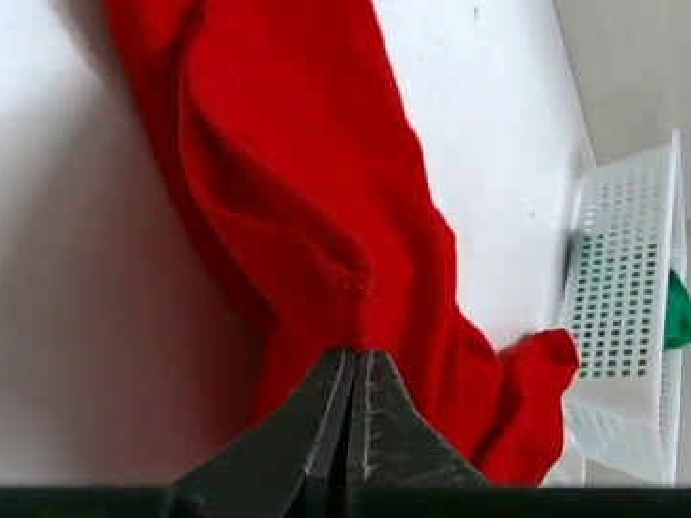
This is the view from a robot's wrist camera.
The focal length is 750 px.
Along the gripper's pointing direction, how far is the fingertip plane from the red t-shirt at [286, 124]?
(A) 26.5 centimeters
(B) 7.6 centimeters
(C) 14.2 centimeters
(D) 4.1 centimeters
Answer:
C
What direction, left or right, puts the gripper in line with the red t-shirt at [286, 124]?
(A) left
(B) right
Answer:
A
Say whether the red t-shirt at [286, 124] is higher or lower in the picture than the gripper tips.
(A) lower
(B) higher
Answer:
B
